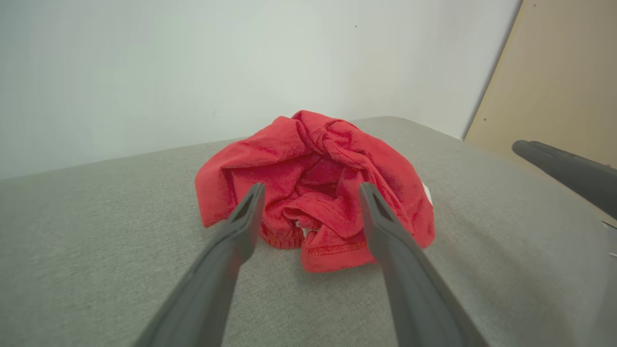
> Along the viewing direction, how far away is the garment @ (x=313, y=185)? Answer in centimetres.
around 22.4 cm
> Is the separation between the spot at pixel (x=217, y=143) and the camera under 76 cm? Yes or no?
yes
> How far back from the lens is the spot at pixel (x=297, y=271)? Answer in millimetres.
around 196 mm
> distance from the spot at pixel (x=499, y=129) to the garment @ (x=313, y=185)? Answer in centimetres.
around 112.1 cm
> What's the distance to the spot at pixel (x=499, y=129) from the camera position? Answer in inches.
around 37.8 in
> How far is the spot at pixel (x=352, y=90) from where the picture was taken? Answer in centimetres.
around 71.0 cm
